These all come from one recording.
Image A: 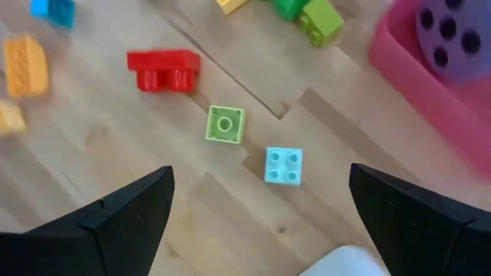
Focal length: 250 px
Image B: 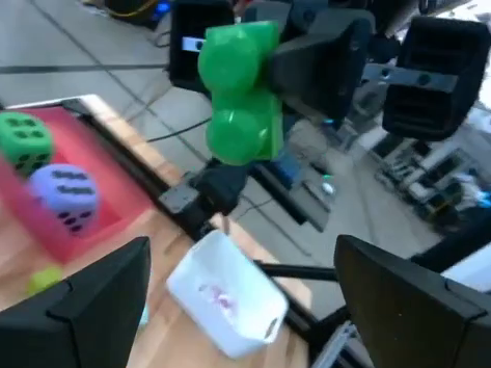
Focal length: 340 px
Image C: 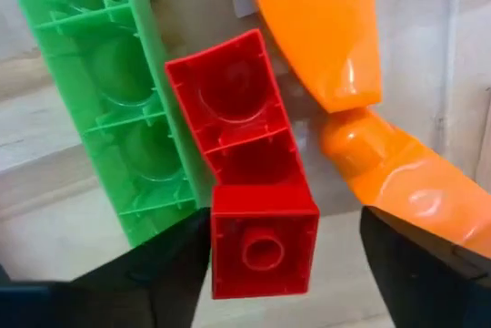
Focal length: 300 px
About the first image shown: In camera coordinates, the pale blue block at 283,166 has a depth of 225 mm.
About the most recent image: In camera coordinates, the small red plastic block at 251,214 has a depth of 82 mm.
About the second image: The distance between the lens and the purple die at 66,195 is 465 mm.
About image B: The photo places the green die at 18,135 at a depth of 488 mm.
